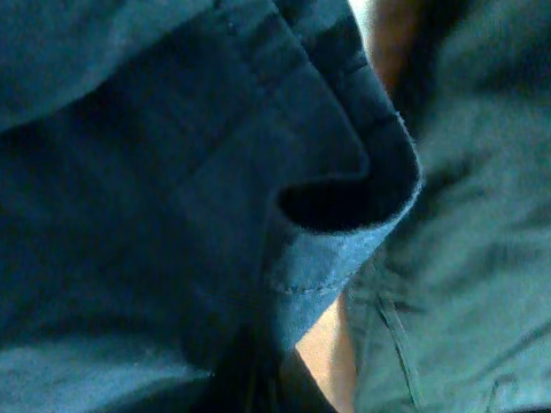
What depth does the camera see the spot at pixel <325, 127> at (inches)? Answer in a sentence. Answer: From the viewpoint of this photo, the spot at pixel <325, 127> is 3.6 in away.
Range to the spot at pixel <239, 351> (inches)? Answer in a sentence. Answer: The spot at pixel <239, 351> has a depth from the camera of 2.9 in.
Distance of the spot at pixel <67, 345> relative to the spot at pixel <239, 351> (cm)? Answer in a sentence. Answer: Measured in 3D, the distance from the spot at pixel <239, 351> to the spot at pixel <67, 345> is 8.8 cm.
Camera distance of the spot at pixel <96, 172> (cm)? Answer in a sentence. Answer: From where the picture was taken, the spot at pixel <96, 172> is about 10.8 cm away.
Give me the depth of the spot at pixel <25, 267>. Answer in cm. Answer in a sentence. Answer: From the lens, the spot at pixel <25, 267> is about 11.4 cm away.
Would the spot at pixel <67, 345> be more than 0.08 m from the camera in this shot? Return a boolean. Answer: true
